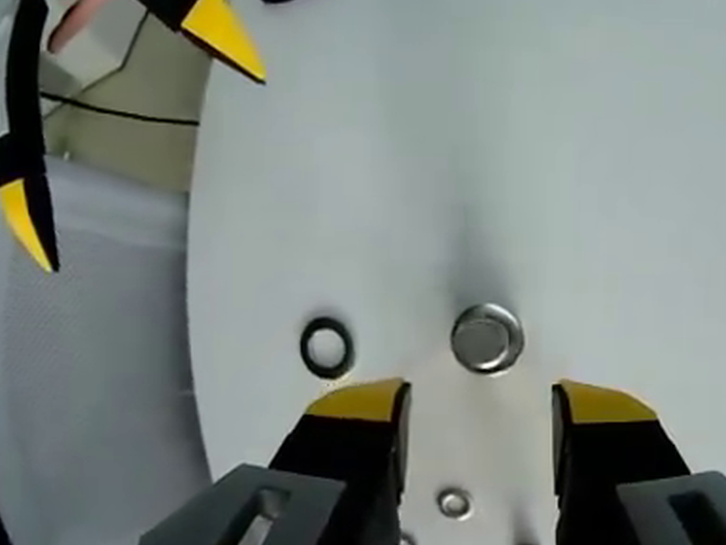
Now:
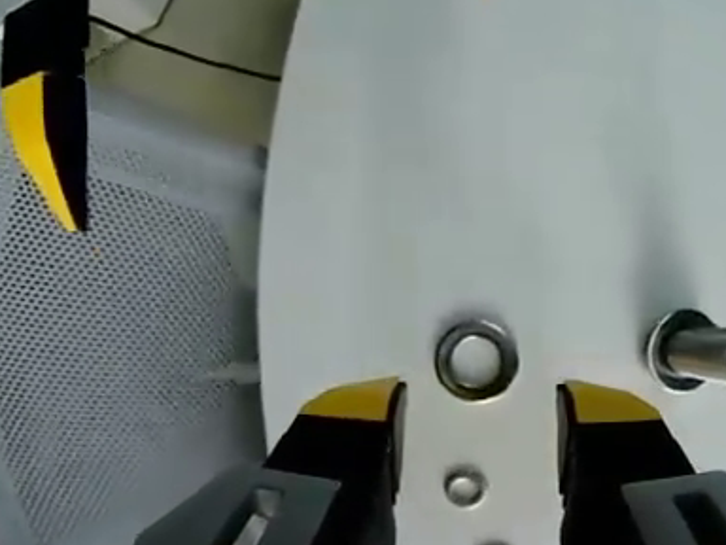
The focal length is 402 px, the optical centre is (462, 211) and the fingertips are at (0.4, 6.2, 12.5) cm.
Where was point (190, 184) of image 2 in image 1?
[129, 228]
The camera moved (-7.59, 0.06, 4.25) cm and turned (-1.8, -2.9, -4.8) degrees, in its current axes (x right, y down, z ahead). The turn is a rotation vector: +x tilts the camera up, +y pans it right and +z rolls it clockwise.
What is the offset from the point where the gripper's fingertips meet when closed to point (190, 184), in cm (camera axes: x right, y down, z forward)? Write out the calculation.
Same point in image 1: (129, 228)
Lens distortion: too large to triangulate
Depth ≈ 18.1 cm
Right of the camera ≈ -14.8 cm
Down from the camera ≈ -1.5 cm
Offset = (right, down, depth) - fingertips = (-14.8, -1.5, 18.1) - (0.4, 6.2, 12.5) = (-15.2, -7.7, 5.6) cm
Would the fingertips close on that exact spot? no
